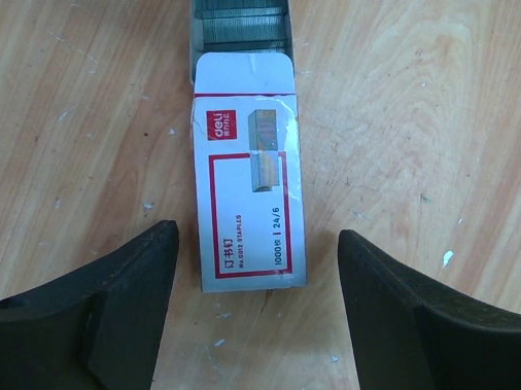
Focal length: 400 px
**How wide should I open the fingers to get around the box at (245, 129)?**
Approximately 3.6 centimeters.

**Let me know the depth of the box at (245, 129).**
Approximately 13.9 centimeters.

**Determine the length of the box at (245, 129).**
Approximately 8.3 centimeters.

